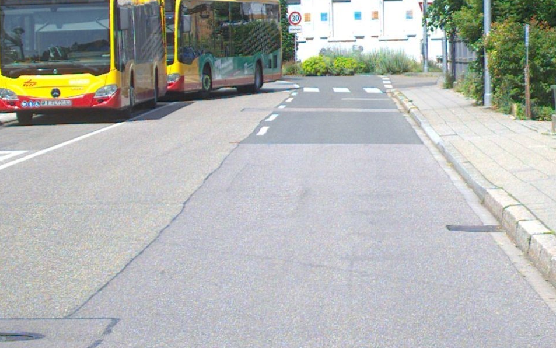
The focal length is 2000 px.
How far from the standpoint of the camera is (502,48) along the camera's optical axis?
42308 millimetres

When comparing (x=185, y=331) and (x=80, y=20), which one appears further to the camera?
(x=80, y=20)

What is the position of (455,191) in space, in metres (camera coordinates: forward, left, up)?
(22.42, -2.00, -0.19)

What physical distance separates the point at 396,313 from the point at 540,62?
26396 millimetres

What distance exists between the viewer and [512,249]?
53.2ft

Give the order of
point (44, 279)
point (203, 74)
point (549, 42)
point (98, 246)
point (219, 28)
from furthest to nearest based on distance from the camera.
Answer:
1. point (219, 28)
2. point (203, 74)
3. point (549, 42)
4. point (98, 246)
5. point (44, 279)

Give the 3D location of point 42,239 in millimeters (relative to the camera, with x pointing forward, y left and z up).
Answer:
(16863, 1968, -543)

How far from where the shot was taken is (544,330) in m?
11.4

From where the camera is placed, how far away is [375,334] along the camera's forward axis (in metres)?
11.3

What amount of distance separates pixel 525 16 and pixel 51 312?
90.1 feet

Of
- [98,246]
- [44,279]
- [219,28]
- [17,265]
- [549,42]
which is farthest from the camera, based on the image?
[219,28]

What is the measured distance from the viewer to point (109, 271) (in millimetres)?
14419

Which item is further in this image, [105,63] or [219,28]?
[219,28]

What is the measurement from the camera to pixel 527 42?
38.5 metres

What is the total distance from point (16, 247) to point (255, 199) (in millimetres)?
5124

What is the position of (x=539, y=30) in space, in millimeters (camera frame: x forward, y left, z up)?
(38302, -5036, 2748)

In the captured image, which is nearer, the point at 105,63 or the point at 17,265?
the point at 17,265

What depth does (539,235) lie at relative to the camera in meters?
16.1

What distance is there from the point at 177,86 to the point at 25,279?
35.6 meters

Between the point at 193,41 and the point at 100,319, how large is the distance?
42.0 metres

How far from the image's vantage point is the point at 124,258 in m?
15.2

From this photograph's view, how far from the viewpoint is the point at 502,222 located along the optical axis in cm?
1882

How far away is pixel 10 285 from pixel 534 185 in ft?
28.8
